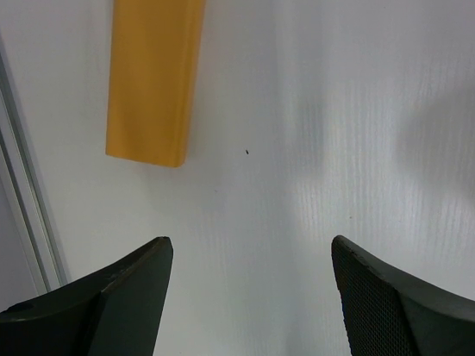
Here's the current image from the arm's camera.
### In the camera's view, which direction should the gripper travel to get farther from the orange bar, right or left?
Right.

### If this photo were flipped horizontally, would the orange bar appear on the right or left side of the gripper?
Right.

